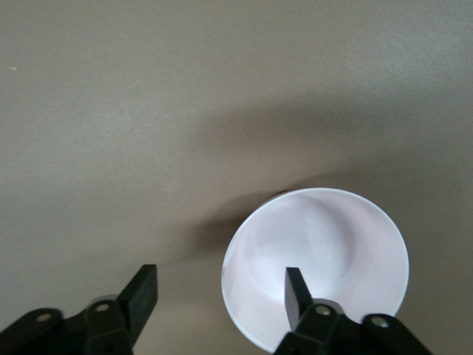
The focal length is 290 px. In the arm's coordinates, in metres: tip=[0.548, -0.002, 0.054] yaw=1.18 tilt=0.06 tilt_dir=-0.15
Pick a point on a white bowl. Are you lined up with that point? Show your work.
White bowl: at (330, 233)
Spot straight below the gripper: (222, 273)
Error right in the picture ≈ 0.081 m
Error up in the picture ≈ 0.013 m
Picture right, in the arm's axes = (cos(yaw), sin(yaw)) = (cos(1.18), sin(1.18)) = (0.381, 0.925)
Picture up, in the arm's axes = (-sin(yaw), cos(yaw)) = (-0.925, 0.381)
Move = error right * picture right + error up * picture up = 0.081 * (0.381, 0.925) + 0.013 * (-0.925, 0.381) = (0.019, 0.080) m
New position = tip + move = (0.548, -0.002) + (0.019, 0.080) = (0.567, 0.078) m
Distance to move = sqrt(0.019^2 + 0.080^2) = 0.082 m
Lined up (within 0.02 m)? 0.082 >= 0.02, so no
